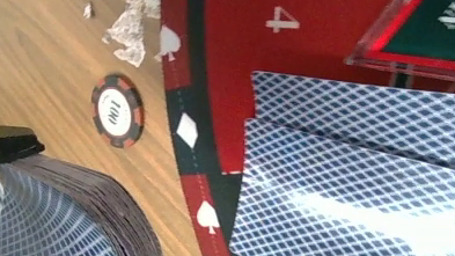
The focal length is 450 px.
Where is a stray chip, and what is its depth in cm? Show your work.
Position in the image: (115, 97)
Endpoints: (117, 74), (117, 147)
Apparent span = 147 − 74 = 73 px
Real span ≈ 4.0 cm
Distance from the camera = focal length × real span ÷ apparent span = 450 × 4.0 ÷ 73 = 24.7 cm
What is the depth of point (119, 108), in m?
0.242
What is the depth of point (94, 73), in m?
0.255
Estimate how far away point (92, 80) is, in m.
0.258
